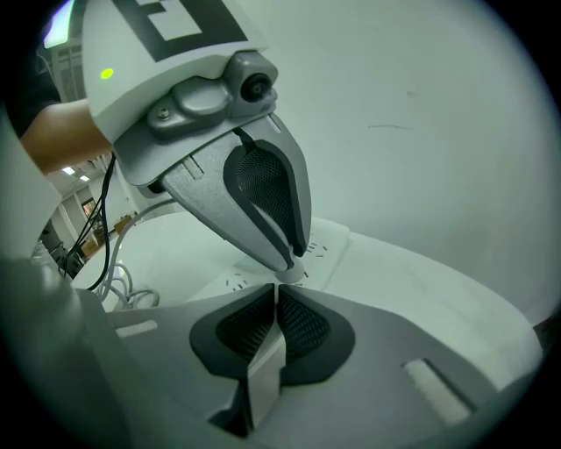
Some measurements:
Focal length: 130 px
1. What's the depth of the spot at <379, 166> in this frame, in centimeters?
Roughly 15.4 centimeters.
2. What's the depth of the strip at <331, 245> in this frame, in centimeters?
Roughly 14.7 centimeters.
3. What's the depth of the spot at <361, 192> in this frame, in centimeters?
Roughly 18.4 centimeters.
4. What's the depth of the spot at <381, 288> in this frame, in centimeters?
Roughly 11.2 centimeters.
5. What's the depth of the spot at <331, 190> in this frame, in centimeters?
Roughly 20.6 centimeters.
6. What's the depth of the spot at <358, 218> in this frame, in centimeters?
Roughly 20.7 centimeters.
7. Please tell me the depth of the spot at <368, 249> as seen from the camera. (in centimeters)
That's 16.3 centimeters.
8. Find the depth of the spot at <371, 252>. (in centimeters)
15.9 centimeters or so.
